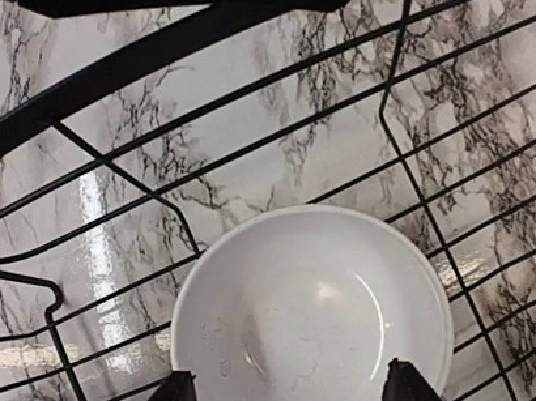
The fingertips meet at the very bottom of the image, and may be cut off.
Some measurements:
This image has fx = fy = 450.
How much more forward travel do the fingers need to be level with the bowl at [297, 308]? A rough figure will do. Estimated 10 cm.
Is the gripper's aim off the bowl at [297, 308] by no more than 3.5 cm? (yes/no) No.
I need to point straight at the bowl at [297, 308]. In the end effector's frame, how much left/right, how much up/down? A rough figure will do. Move 1 cm right and 7 cm down.
